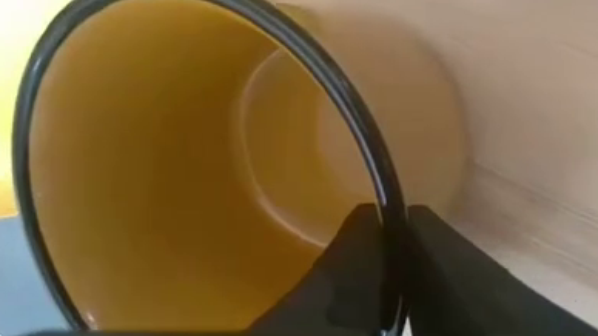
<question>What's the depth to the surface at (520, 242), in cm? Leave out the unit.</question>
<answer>17.3</answer>
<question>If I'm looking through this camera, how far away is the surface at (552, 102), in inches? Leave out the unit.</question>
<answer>6.1</answer>
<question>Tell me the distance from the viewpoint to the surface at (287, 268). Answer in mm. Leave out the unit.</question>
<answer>164</answer>
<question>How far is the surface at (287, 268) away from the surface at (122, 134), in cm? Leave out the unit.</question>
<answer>6.5</answer>
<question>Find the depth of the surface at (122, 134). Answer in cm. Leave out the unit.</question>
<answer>14.4</answer>
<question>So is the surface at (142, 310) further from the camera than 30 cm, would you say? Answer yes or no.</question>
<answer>no</answer>
